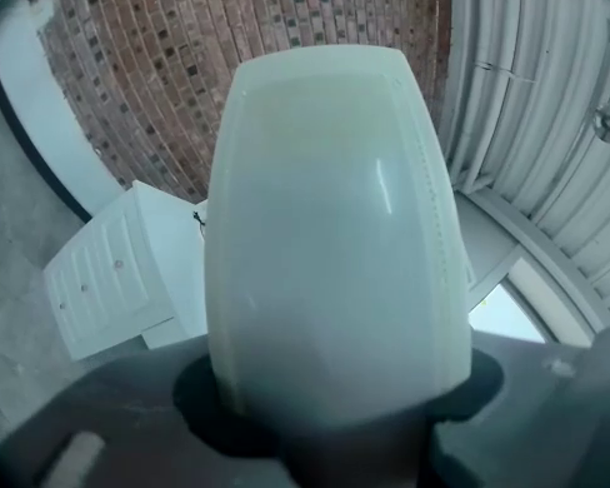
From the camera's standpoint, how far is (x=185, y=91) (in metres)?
0.603

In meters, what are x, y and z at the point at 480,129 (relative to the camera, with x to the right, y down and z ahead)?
(1.198, -0.774, 0.809)

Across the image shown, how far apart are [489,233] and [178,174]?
222.3cm

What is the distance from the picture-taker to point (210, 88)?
629 mm

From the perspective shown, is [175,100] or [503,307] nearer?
[175,100]

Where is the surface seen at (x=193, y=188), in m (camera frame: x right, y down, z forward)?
(-0.629, -0.291, 0.963)

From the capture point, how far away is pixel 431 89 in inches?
33.96

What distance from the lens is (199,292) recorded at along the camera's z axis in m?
0.583

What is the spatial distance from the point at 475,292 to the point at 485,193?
959 millimetres

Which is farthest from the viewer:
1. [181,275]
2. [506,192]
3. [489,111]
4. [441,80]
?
[506,192]

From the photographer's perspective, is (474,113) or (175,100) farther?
(474,113)

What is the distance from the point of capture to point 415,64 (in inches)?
28.20

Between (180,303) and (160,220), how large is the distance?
0.254 m

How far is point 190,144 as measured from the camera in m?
0.787

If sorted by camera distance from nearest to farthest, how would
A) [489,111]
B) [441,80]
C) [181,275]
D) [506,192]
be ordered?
1. [181,275]
2. [489,111]
3. [441,80]
4. [506,192]

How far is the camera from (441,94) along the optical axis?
904 millimetres

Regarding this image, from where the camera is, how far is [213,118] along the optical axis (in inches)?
28.91

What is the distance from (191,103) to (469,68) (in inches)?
64.44

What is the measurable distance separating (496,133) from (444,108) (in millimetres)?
523

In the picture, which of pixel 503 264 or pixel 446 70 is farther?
pixel 503 264

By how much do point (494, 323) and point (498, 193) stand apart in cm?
117.0

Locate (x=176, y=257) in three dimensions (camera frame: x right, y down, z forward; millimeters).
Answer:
(-393, 47, 540)

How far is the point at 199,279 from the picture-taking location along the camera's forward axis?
0.610 metres
